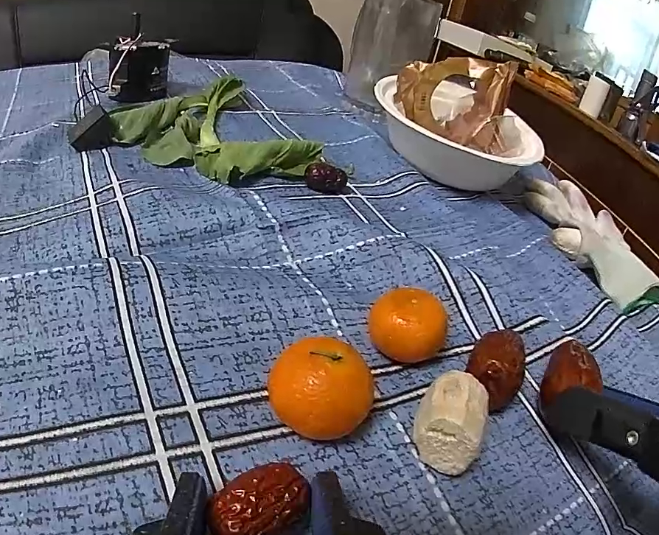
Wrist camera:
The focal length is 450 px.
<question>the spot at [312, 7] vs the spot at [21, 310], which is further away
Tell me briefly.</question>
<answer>Farther: the spot at [312, 7]</answer>
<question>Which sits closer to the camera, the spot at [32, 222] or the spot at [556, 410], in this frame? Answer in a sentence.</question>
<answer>The nearer one is the spot at [556, 410].</answer>
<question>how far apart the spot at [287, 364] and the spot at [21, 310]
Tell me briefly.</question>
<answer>Roughly 10.5 cm in a straight line.</answer>
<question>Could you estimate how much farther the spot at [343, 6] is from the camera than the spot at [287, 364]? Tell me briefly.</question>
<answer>123.2 cm farther.</answer>
